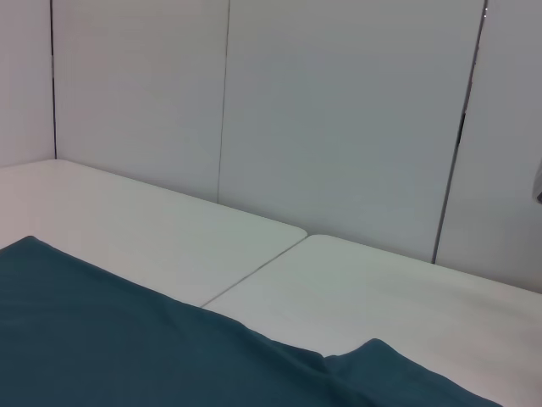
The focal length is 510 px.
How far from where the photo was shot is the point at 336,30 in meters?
0.770

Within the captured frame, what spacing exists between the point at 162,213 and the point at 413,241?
404 millimetres

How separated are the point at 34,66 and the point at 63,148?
17.1cm

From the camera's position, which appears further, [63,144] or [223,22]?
[63,144]

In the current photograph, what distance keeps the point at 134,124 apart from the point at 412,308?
629 millimetres

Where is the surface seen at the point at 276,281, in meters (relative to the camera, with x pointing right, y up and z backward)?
(0.014, -0.095, -0.660)

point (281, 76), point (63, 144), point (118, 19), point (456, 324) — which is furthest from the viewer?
point (63, 144)

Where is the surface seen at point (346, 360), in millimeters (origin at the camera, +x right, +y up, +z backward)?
(77, -147, -495)

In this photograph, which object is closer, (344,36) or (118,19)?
(344,36)

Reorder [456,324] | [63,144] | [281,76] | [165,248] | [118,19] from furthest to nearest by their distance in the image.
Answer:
[63,144]
[118,19]
[281,76]
[165,248]
[456,324]

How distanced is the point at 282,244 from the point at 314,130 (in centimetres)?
19.2

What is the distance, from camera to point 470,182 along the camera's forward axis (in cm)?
72.9

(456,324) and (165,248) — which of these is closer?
(456,324)

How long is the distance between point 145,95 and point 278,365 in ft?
2.124

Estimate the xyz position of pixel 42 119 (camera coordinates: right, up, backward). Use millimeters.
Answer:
(-449, 177, -1049)

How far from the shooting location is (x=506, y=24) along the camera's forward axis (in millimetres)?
667

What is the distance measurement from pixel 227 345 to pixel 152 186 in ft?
1.803

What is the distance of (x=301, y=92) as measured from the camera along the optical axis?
819 millimetres

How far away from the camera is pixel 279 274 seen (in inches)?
26.67

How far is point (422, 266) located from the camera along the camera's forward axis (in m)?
0.756

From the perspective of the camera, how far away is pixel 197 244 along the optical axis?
0.745 meters

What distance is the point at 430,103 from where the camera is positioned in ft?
2.398

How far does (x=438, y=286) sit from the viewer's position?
697 millimetres
